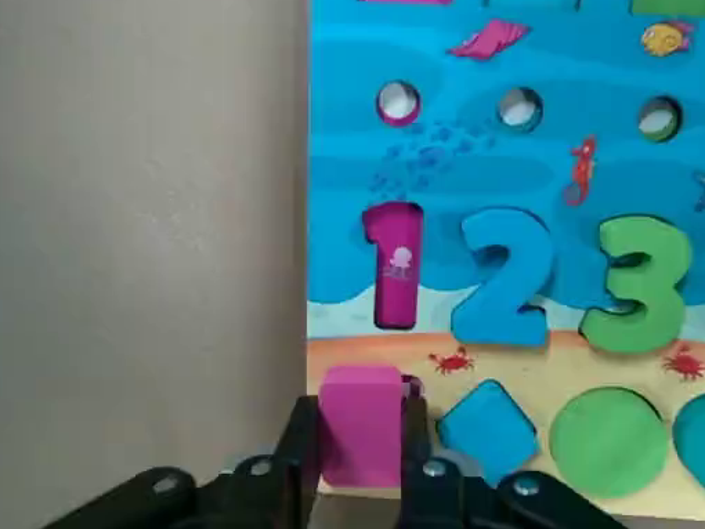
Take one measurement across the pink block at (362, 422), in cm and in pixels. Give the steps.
Physical size: about 3.2 cm
Opposite edges: (362, 365), (362, 488)
Size in the image = 488 - 365 = 123 px
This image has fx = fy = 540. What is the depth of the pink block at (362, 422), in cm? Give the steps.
Depth = focal length * physical size / size in the image = 540 * 3.2 / 123 = 14.0 cm
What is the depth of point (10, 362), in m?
0.179
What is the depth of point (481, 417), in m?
0.164
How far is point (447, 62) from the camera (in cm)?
14.1
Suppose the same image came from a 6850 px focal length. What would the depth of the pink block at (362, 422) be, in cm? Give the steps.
Depth = focal length * physical size / size in the image = 6850 * 3.2 / 123 = 178.2 cm
